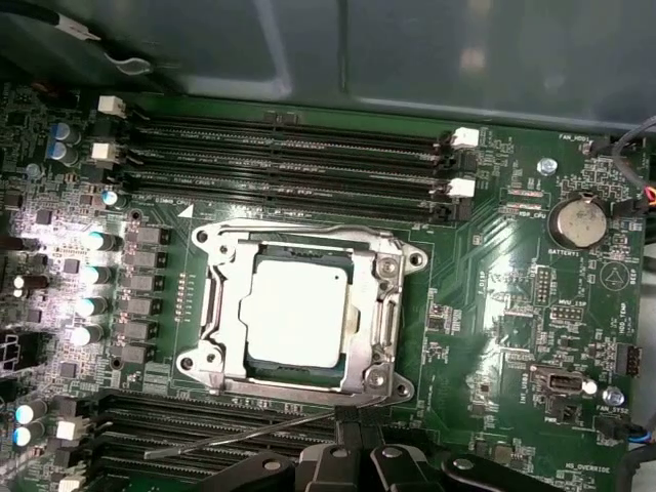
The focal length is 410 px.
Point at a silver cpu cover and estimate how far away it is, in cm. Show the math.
Pixel: (290, 310)
Endpoints: (204, 300), (398, 321)
Size in pixels = sqrt((398 - 204)^2 + (321 - 300)^2) = 195 px
Actual size ≈ 8.2 cm
Depth = focal length * actual size / size in pixels = 410 * 8.2 / 195 = 17.2 cm
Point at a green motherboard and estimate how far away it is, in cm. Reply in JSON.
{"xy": [506, 304], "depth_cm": 17.2}
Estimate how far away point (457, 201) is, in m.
0.162
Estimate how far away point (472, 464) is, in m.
0.106
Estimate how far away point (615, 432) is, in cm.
15.8
